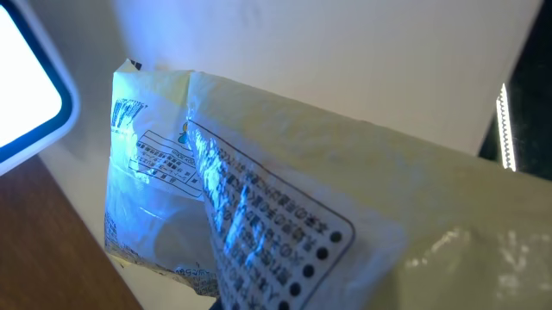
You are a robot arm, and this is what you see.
Depth of the point at column 431, row 74 from the viewer (cm)? Return JSON.
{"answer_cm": 18.5}
how far is it the point at column 373, row 52 to the point at column 29, row 229
[cm] Return JSON.
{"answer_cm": 30.8}
What's the range from the camera to the point at column 484, row 108 (cm)? Return JSON.
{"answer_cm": 19.6}
